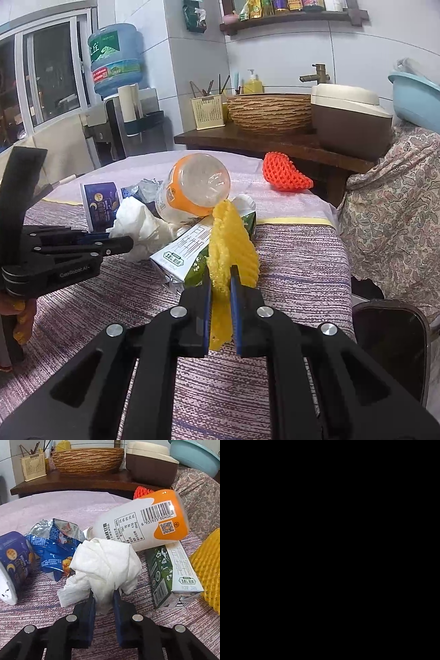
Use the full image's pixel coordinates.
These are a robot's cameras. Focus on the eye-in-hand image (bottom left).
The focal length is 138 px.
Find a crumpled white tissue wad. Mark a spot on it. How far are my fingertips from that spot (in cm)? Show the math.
Where the fingertips would meet: at (104, 592), depth ~ 13.1 cm
Crumpled white tissue wad: at (106, 560), depth ~ 12.1 cm
Forward = object depth - fingertip depth = 12.1 - 13.1 = -1.0 cm
Right of the fingertips ~ 0.2 cm
Down from the fingertips ~ -3.1 cm
Straight-line distance = sqrt(forward**2 + right**2 + down**2) = sqrt((-1.0)**2 + 0.2**2 + (-3.1)**2) = 3.3 cm
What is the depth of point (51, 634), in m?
0.061
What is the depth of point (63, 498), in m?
0.353
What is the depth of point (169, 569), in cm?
13.5
